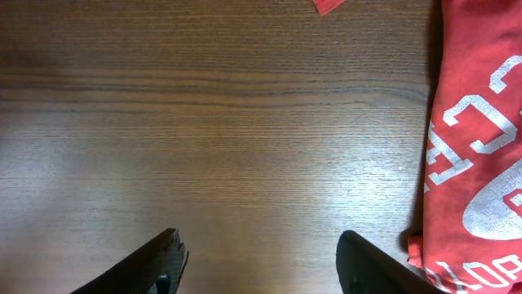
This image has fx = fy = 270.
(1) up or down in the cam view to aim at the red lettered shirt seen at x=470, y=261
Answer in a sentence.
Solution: Aiming the end effector at the red lettered shirt requires, in the camera image, a move down.
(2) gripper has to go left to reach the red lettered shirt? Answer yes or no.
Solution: No
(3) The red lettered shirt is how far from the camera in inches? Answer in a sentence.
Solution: Judging by eye, the red lettered shirt is 9.2 inches from the camera.
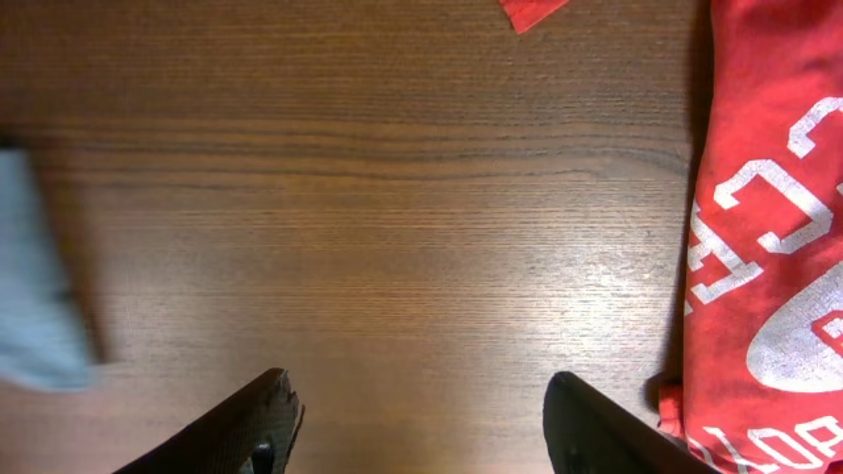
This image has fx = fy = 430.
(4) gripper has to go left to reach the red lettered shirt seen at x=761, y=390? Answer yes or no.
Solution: No
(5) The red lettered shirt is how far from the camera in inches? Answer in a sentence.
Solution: Judging by eye, the red lettered shirt is 8.9 inches from the camera.
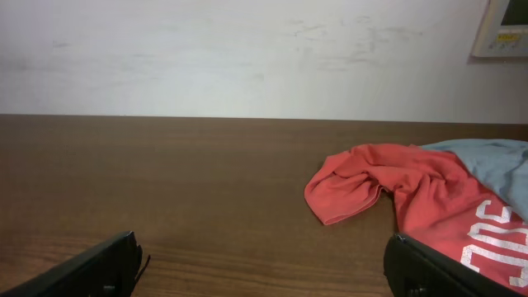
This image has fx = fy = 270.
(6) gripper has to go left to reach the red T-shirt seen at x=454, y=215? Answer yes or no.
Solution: No
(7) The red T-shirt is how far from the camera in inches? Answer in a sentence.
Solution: Judging by eye, the red T-shirt is 12.0 inches from the camera.
